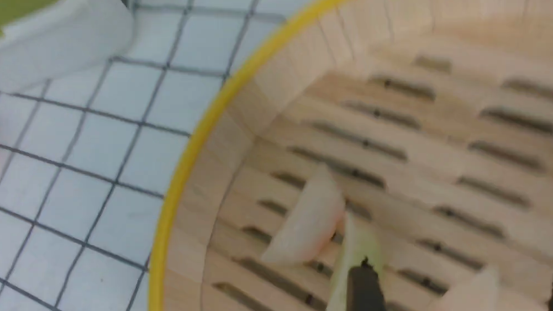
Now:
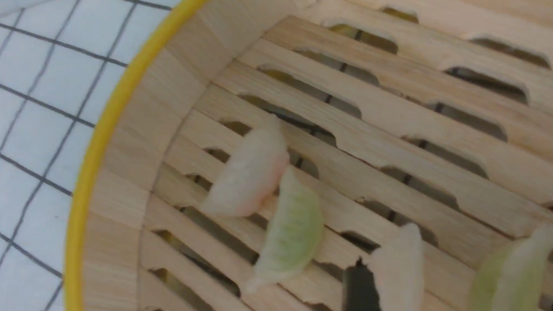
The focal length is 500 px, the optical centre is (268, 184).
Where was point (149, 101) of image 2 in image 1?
[207, 160]
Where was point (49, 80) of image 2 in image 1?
[83, 147]
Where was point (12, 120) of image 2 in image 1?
[46, 188]
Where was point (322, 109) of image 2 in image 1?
[370, 155]
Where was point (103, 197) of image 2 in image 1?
[170, 254]
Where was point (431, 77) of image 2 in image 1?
[470, 120]
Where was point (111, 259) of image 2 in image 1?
out of view
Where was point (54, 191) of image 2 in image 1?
[98, 255]
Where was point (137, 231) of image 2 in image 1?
[198, 285]
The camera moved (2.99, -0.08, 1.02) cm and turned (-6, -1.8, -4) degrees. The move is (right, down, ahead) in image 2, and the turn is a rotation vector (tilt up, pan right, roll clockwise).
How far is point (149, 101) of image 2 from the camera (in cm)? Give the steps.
In image 1: (207, 160)
Lens distortion: small
Without the rotation = (207, 160) rotated by (6, 1.8, 4) degrees = (226, 104)
Disparity in x = 226 − 149 = 77 px
Pixels from centre = 226 − 268 = -42 px
Depth = (focal length × move right − pixels from centre × move ahead) ÷ disparity = (500 × 2.99 − (-42) × 1.02) ÷ 77 = (1495 − (-42.84)) ÷ 77 = 1537.84 ÷ 77 = 20.0 cm
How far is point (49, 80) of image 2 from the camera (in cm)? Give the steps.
In image 1: (83, 147)
Lens distortion: small
Without the rotation = (83, 147) rotated by (6, 1.8, 4) degrees = (103, 82)
Disparity in x = 103 − 49 = 54 px
Pixels from centre = 103 − 268 = -165 px
Depth = (focal length × move right − pixels from centre × move ahead) ÷ disparity = (500 × 2.99 − (-165) × 1.02) ÷ 54 = (1495 − (-168.3)) ÷ 54 = 1663.3 ÷ 54 = 30.8 cm
